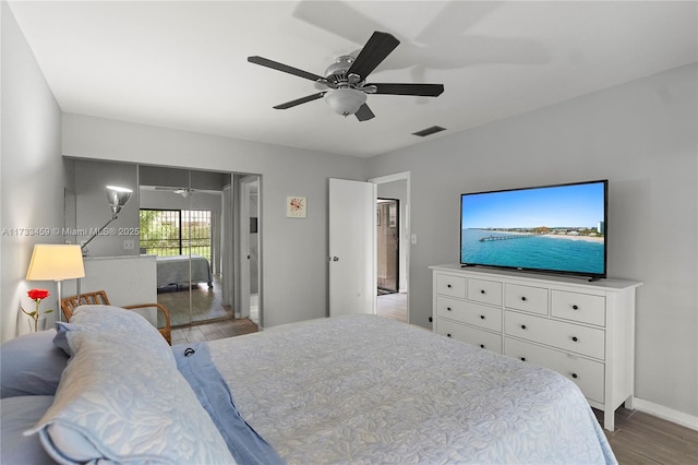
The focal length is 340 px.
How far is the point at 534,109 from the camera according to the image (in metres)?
3.21

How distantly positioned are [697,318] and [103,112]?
17.2 feet

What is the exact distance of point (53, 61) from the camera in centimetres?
230

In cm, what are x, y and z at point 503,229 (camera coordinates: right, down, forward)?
(148, -3, 323)

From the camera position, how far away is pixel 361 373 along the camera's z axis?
5.09ft

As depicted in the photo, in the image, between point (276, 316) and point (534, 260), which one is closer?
point (534, 260)

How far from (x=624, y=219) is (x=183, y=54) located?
11.3 feet

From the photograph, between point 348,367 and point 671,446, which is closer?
point 348,367

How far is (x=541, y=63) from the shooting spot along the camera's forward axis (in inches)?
91.8

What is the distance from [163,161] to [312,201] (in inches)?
75.8

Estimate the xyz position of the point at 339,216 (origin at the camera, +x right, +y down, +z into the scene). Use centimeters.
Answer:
(-14, -23, 492)

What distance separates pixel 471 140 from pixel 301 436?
3568 mm

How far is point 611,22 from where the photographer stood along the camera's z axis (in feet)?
6.12

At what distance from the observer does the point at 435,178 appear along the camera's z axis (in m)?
4.25

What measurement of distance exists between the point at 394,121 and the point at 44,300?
11.1 feet

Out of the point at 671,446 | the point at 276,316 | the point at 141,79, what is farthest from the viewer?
the point at 276,316

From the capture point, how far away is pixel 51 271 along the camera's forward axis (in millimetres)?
2043

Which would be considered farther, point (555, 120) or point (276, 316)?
point (276, 316)

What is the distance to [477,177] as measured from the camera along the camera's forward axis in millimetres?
3771

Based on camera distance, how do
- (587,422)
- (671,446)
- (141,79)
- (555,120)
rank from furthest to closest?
1. (555,120)
2. (141,79)
3. (671,446)
4. (587,422)

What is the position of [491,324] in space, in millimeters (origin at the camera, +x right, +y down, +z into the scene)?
(1288, 834, 3035)

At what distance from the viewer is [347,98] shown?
6.70ft

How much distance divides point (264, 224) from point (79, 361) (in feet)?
11.7
